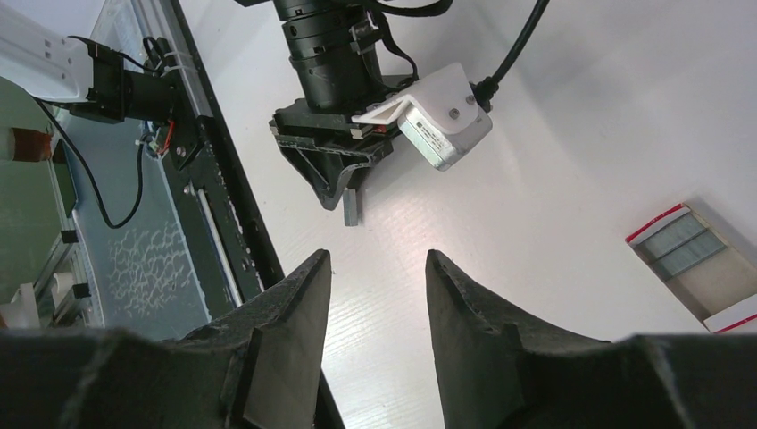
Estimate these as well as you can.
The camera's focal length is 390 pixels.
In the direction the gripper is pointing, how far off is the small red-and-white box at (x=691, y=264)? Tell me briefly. 3.5 centimeters or so.
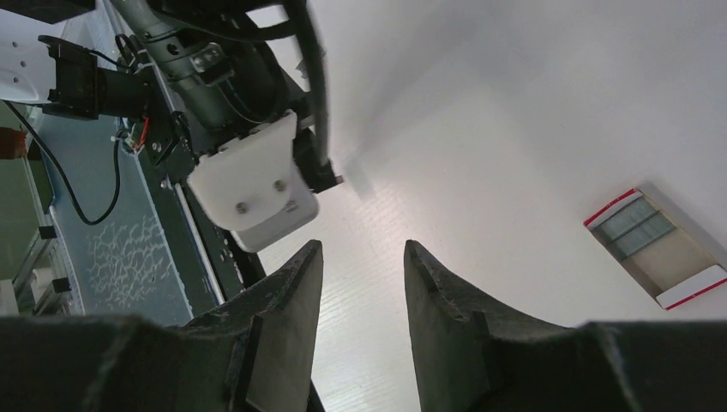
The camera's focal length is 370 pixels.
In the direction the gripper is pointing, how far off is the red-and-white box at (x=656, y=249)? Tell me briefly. 4.0 centimeters or so.
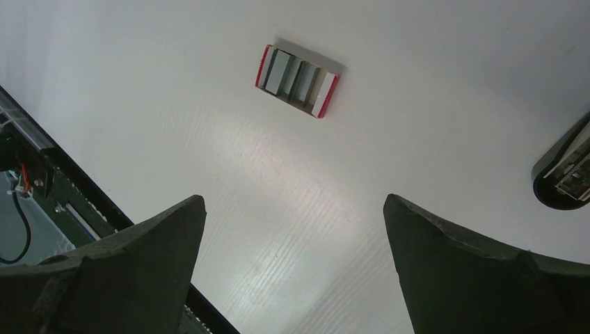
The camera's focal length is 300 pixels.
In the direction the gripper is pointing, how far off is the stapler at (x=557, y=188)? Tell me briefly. 1.4 centimeters or so.
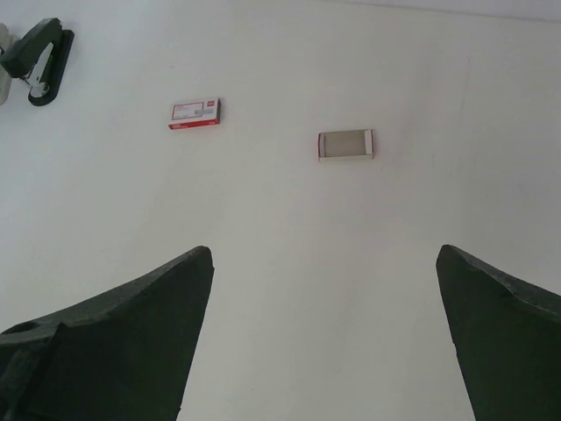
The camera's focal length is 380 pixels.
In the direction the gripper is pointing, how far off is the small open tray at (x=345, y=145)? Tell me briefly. 27.9 centimeters or so.
